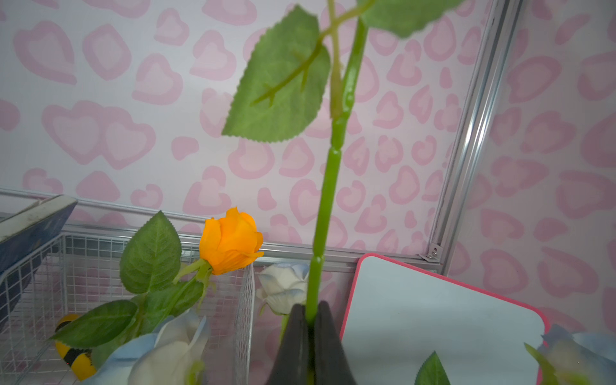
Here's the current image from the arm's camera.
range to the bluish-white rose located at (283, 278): 23.2cm
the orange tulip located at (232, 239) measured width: 5.8cm
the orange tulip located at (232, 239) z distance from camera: 20.7cm
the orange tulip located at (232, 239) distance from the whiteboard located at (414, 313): 31.8cm
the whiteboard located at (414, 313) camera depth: 35.0cm
